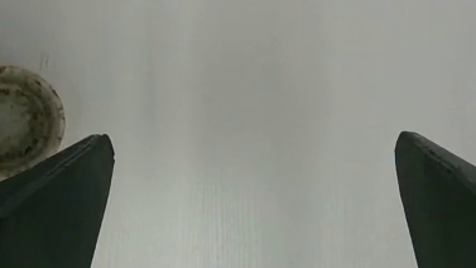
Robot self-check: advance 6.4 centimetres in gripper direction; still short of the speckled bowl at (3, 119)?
Yes.
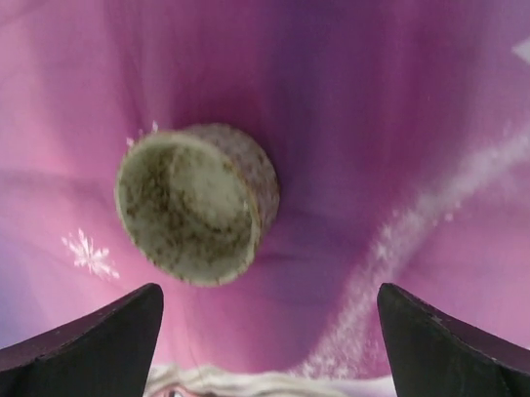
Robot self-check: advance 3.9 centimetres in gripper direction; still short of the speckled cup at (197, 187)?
Yes.
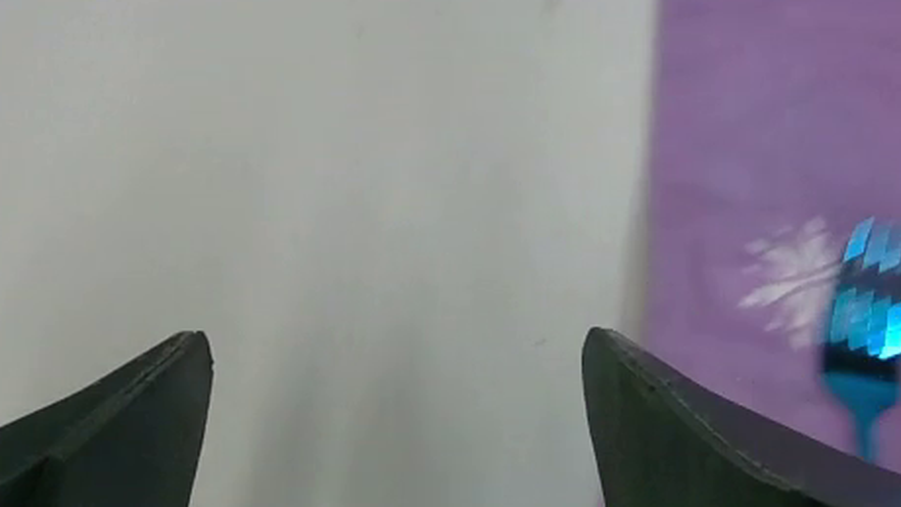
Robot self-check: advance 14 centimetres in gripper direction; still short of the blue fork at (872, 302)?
No.
